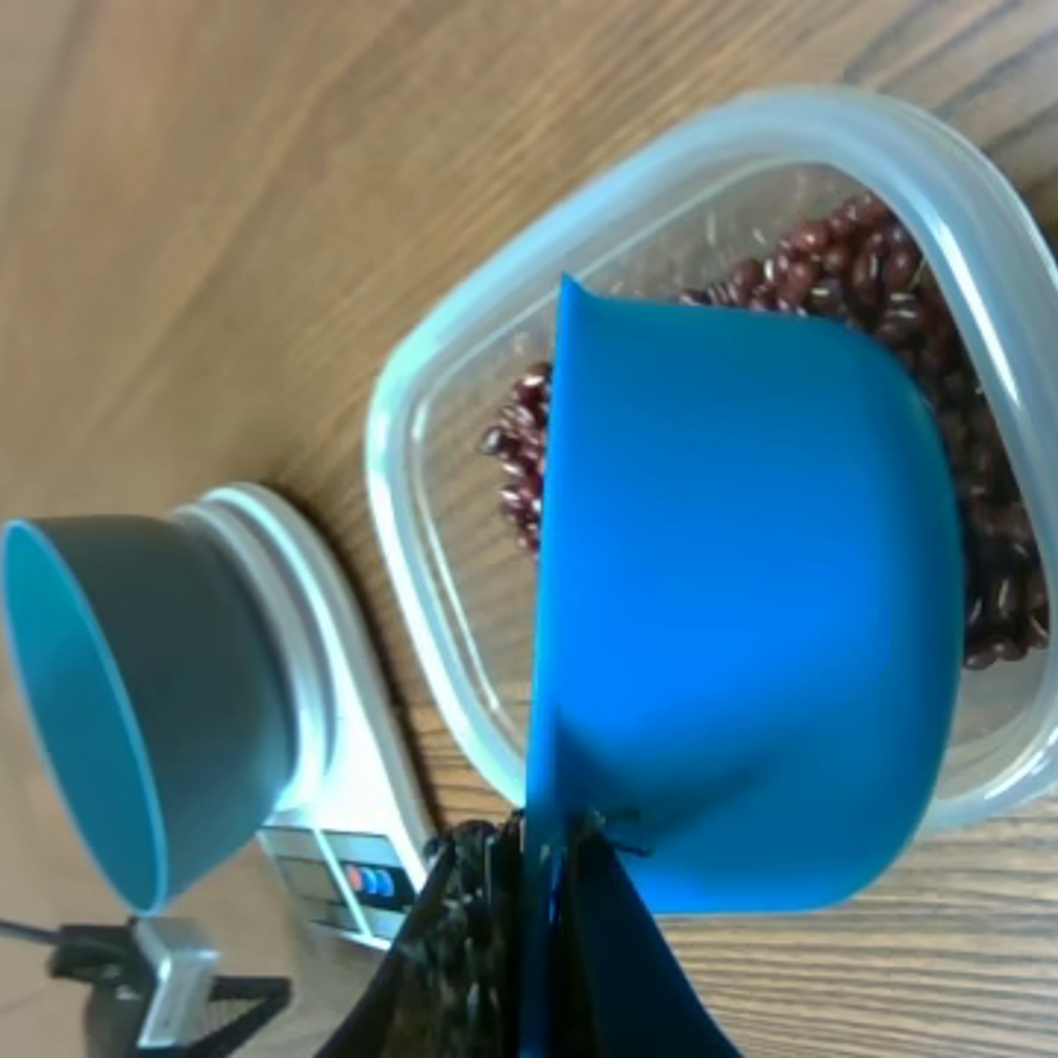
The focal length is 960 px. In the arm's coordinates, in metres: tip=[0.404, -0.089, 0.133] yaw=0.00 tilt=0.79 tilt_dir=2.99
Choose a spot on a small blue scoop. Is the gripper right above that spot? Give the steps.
Small blue scoop: pixel (747, 601)
Spot straight below the gripper: (983, 590)
Gap right in the picture ≈ 0.003 m
Gap up in the picture ≈ 0.023 m
Picture right, in the arm's axes = (cos(yaw), sin(yaw)) = (cos(0.00), sin(0.00)) = (1.000, 0.000)
Picture up, in the arm's axes = (-sin(yaw), cos(yaw)) = (0.000, 1.000)
Move = gap right * picture right + gap up * picture up = 0.003 * (1.000, 0.000) + 0.023 * (0.000, 1.000) = (0.003, 0.023) m
Target = tip + move = (0.404, -0.089) + (0.003, 0.023) = (0.407, -0.066) m
Distance to move = sqrt(0.003^2 + 0.023^2) = 0.023 m
Lined up (within 0.02 m)? 0.023 >= 0.02, so no
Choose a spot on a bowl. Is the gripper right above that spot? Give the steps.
Bowl: pixel (139, 645)
Spot straight below the gripper: (983, 590)
Gap right in the picture ≈ -0.257 m
Gap up in the picture ≈ -0.080 m
Picture right, in the arm's axes = (cos(yaw), sin(yaw)) = (cos(0.00), sin(0.00)) = (1.000, 0.000)
Picture up, in the arm's axes = (-sin(yaw), cos(yaw)) = (0.000, 1.000)
Move = gap right * picture right + gap up * picture up = -0.257 * (1.000, 0.000) + (-0.080) * (0.000, 1.000) = (-0.257, -0.080) m
Target = tip + move = (0.404, -0.089) + (-0.257, -0.080) = (0.147, -0.169) m
Distance to move = sqrt((-0.257)^2 + (-0.080)^2) = 0.269 m
Lined up (within 0.02 m)? 0.269 >= 0.02, so no
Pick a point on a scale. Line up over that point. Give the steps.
Scale: pixel (342, 836)
Spot straight below the gripper: (983, 590)
Gap right in the picture ≈ -0.261 m
Gap up in the picture ≈ -0.199 m
Picture right, in the arm's axes = (cos(yaw), sin(yaw)) = (cos(0.00), sin(0.00)) = (1.000, 0.000)
Picture up, in the arm's axes = (-sin(yaw), cos(yaw)) = (0.000, 1.000)
Move = gap right * picture right + gap up * picture up = -0.261 * (1.000, 0.000) + (-0.199) * (0.000, 1.000) = (-0.261, -0.199) m
Target = tip + move = (0.404, -0.089) + (-0.261, -0.199) = (0.143, -0.288) m
Distance to move = sqrt((-0.261)^2 + (-0.199)^2) = 0.328 m
Already lined up (within 0.02 m)? 0.328 >= 0.02, so no
